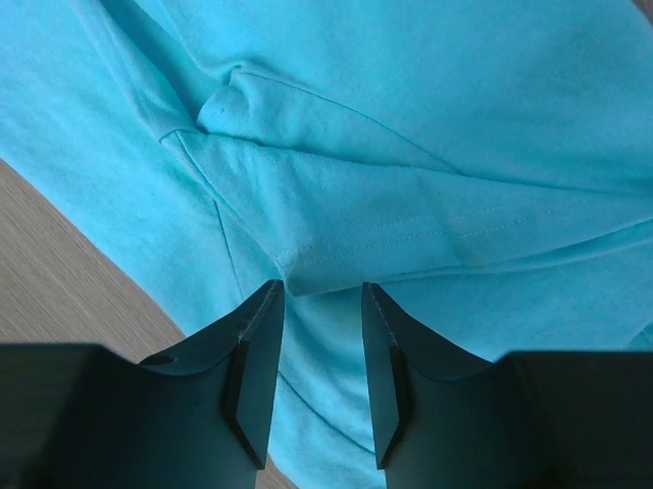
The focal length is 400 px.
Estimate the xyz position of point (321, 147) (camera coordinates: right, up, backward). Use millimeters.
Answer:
(-2, 36, -150)

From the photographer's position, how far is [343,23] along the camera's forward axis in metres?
0.140

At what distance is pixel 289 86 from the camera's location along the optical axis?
149 mm

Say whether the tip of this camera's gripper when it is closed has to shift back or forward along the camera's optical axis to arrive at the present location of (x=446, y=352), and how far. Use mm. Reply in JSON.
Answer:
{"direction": "back", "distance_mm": 68}

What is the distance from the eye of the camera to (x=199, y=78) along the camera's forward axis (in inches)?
6.03

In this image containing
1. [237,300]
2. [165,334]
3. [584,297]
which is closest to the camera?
[584,297]

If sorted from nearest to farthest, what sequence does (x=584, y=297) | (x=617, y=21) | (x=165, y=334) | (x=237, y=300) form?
(x=617, y=21), (x=584, y=297), (x=237, y=300), (x=165, y=334)

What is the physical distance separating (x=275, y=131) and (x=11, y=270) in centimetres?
16.9

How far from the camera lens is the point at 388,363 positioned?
84 millimetres

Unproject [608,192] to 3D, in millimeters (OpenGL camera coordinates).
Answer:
(98, 18, -138)

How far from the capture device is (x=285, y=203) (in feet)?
0.480

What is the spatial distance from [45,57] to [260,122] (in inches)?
3.89

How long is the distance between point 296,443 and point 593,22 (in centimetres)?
19.7

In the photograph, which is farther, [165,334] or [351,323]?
[165,334]

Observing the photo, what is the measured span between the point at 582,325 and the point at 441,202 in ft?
0.232

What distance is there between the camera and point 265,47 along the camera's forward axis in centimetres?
14.7

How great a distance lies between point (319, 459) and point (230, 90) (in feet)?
0.537

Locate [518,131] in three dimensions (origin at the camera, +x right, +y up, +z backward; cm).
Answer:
(6.7, 4.0, -14.0)

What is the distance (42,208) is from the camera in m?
0.191

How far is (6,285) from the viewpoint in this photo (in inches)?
8.36

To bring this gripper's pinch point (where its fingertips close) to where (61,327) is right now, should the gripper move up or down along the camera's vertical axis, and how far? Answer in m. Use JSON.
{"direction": "down", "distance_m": 0.028}

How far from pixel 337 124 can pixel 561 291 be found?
0.342 ft

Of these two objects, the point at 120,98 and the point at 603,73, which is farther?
the point at 120,98

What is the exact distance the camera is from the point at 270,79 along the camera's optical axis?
5.79 inches

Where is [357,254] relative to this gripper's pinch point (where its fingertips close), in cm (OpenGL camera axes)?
(1.4, 1.4, -0.2)

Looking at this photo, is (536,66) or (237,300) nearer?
(536,66)

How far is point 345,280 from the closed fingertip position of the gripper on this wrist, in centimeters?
1.2
